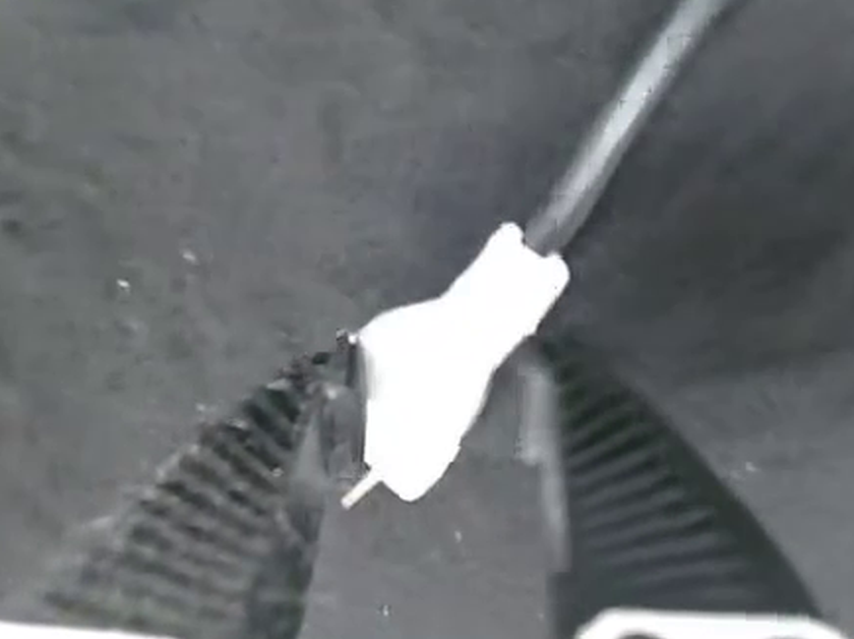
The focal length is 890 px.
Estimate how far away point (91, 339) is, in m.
0.13
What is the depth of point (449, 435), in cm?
12.1
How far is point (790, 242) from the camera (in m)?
0.11
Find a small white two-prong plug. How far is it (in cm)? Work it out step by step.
Pixel: (451, 335)
Edges: (362, 457), (513, 224)
Span in pixels = √((513 - 362)² + (457 - 224)²) = 278 px
Physical span ≈ 3.9 cm
Depth = focal length · physical span / span in pixels = 890 · 3.9 / 278 = 12.5 cm
